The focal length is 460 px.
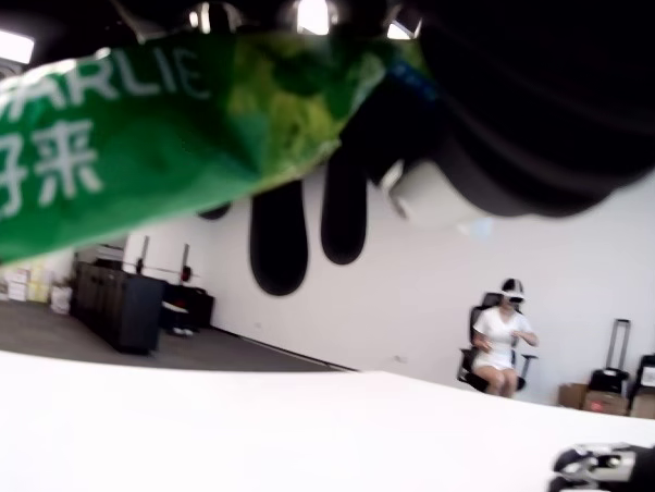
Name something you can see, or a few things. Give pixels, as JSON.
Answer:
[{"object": "toothpaste", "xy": [169, 133]}]

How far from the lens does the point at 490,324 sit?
310.3 centimetres

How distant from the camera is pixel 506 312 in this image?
310.4 centimetres

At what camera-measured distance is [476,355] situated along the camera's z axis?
313.1 centimetres

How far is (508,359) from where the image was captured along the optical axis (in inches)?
121.05
